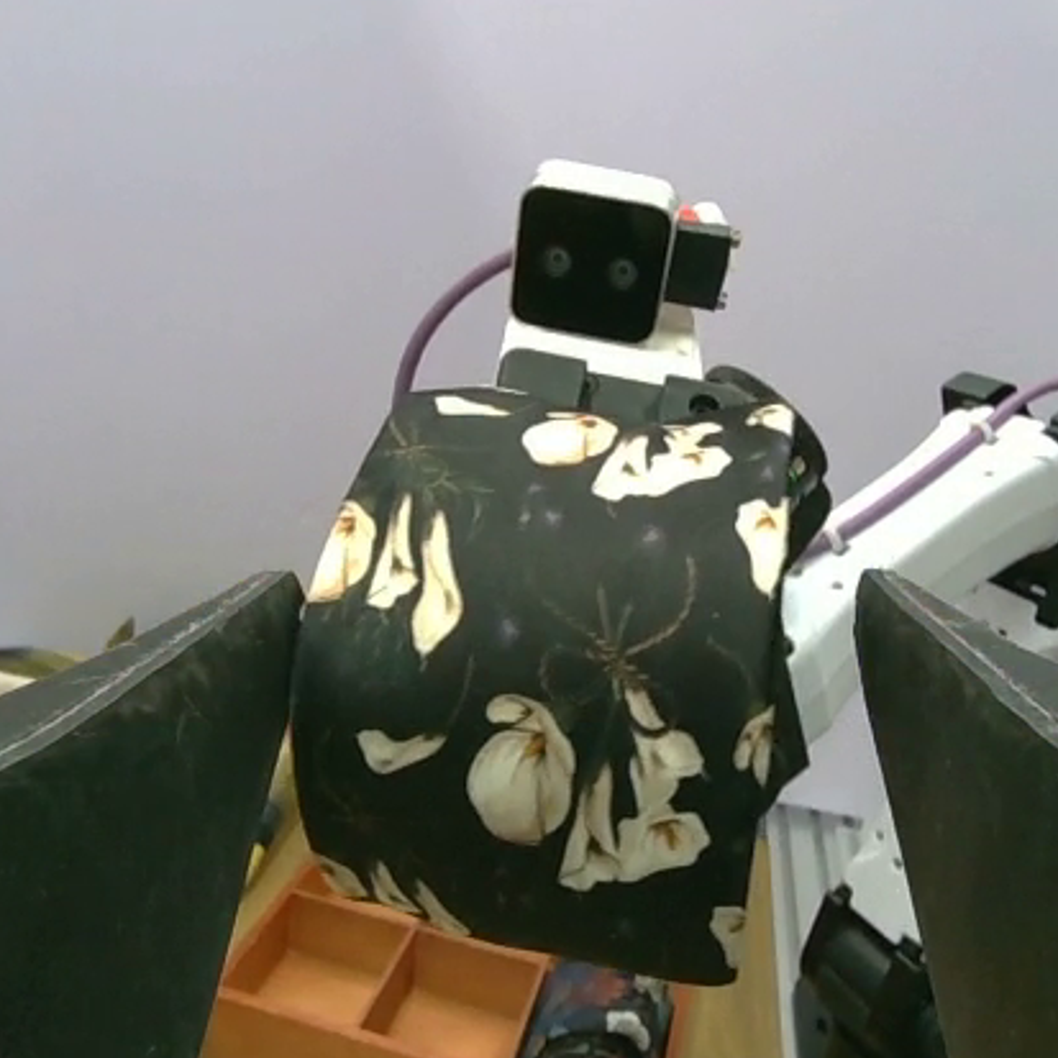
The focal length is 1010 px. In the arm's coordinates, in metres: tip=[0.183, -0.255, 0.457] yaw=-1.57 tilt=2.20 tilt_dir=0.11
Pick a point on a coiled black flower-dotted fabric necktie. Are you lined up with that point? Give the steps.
Coiled black flower-dotted fabric necktie: at (546, 726)
Going straight down, the gripper lands at: (571, 594)
Error right in the image ≈ 0.000 m
Error up in the image ≈ -0.019 m
Image right, in the arm's axes = (cos(yaw), sin(yaw)) = (cos(-1.57), sin(-1.57)) = (0.001, -1.000)
Image up, in the arm's axes = (-sin(yaw), cos(yaw)) = (1.000, 0.001)
Move = error right × image right + error up × image up = 0.000 × (0.001, -1.000) + (-0.019) × (1.000, 0.001) = (-0.019, 0.000) m
Goal = tip + move = (0.183, -0.255) + (-0.019, 0.000) = (0.164, -0.255) m
Distance to move = √((-0.019)² + 0.000²) = 0.019 m
Lined up (within 0.02 m)? 0.019 < 0.02, so yes
